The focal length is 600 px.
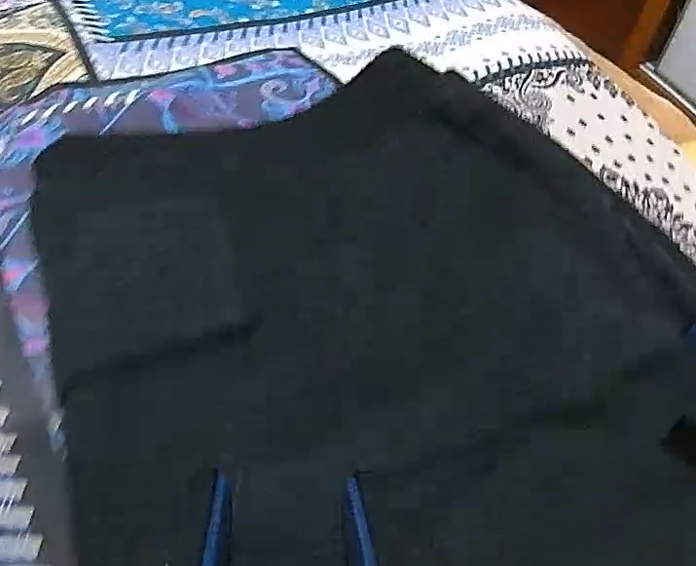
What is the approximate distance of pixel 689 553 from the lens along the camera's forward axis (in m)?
0.130

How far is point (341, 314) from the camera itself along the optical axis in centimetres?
16.3

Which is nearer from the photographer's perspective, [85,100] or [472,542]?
[472,542]

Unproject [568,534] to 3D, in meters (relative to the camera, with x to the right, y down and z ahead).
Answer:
(0.056, 0.060, 0.131)

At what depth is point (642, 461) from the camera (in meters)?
0.147

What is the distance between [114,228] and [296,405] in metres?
0.078

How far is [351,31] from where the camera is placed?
0.395 metres

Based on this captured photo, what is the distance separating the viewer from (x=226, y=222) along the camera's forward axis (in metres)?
0.177

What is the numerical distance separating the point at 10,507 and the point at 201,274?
0.086 m

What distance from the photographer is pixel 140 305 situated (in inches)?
6.07

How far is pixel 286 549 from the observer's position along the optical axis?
0.417ft

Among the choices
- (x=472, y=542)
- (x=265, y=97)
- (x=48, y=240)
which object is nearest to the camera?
(x=472, y=542)

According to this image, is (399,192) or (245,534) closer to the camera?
(245,534)

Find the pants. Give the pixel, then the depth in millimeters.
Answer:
(379, 299), 169 millimeters

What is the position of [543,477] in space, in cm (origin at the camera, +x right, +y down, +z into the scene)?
(5.0, 4.8, 14.0)

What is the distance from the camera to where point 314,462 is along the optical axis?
0.453 feet

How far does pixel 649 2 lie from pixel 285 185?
144.7cm

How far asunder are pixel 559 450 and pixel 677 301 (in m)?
0.092
